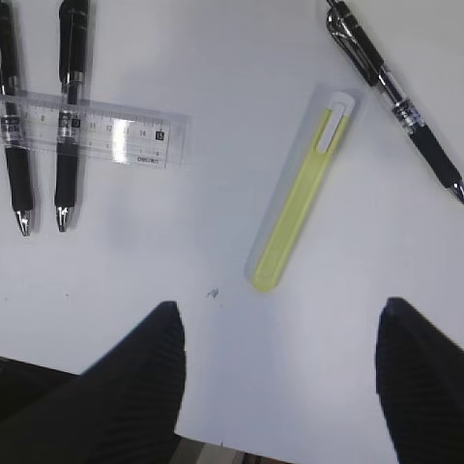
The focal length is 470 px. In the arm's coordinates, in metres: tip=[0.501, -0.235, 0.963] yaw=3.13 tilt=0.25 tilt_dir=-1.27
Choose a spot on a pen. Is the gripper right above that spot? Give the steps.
Pen: at (342, 24)
Where the gripper would land: (292, 203)
Gap right in the image ≈ 0.028 m
Gap up in the image ≈ 0.101 m
Image right, in the arm's axes = (cos(yaw), sin(yaw)) = (cos(3.13), sin(3.13)) = (-1.000, 0.012)
Image up, in the arm's axes = (-sin(yaw), cos(yaw)) = (-0.012, -1.000)
Move = gap right × image right + gap up × image up = 0.028 × (-1.000, 0.012) + 0.101 × (-0.012, -1.000) = (-0.029, -0.101) m
New position = tip + move = (0.501, -0.235) + (-0.029, -0.101) = (0.472, -0.336) m
Length of the move = √((-0.029)² + (-0.101)²) = 0.105 m
Lined up (within 0.02 m)? 0.105 ≥ 0.02, so no
